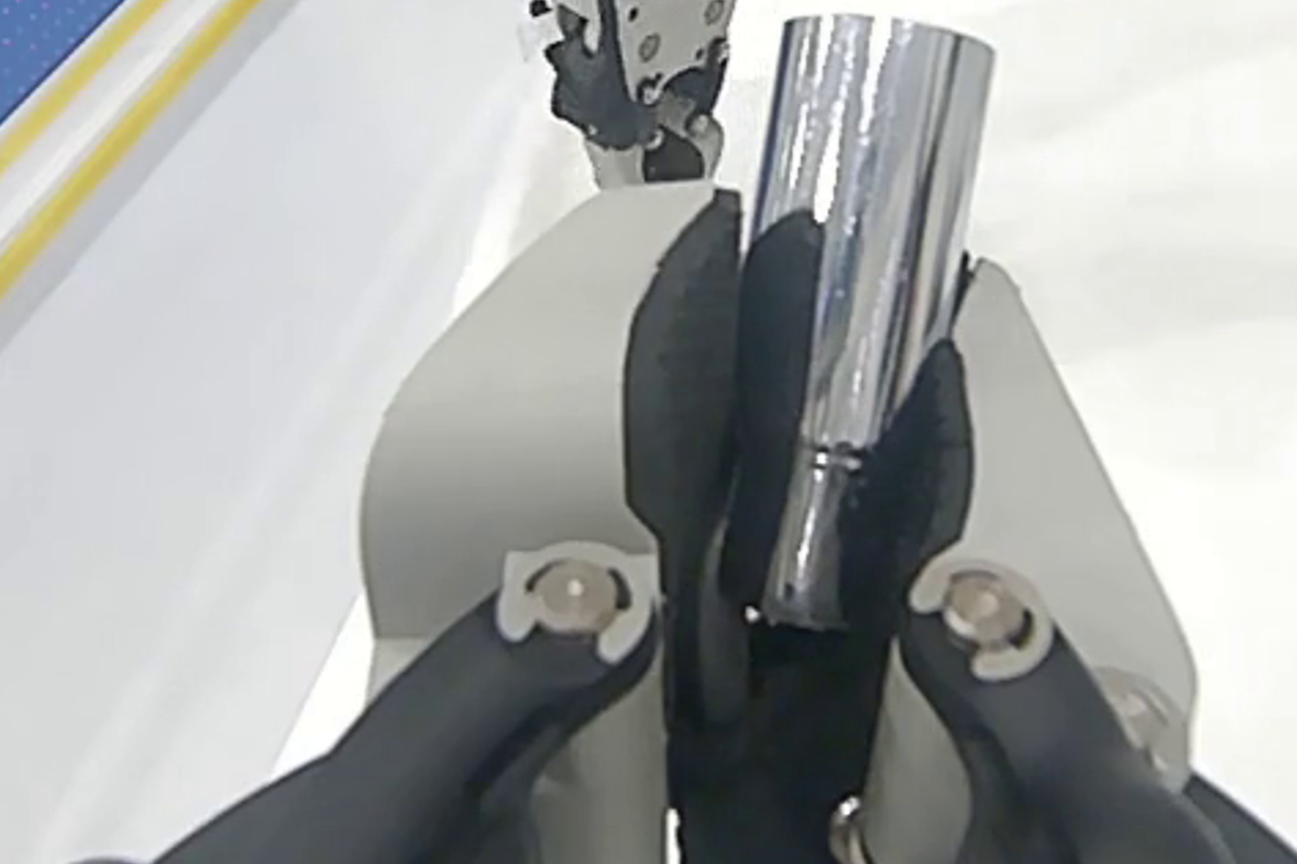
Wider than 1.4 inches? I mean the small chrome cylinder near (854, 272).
no
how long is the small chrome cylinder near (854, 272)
2.0 inches
